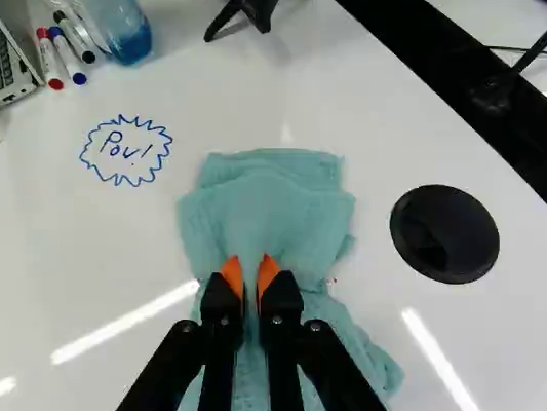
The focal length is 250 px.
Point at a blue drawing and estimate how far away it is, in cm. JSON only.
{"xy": [125, 152], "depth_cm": 27.7}
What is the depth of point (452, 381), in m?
0.181
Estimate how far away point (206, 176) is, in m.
0.242
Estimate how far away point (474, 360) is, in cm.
18.4
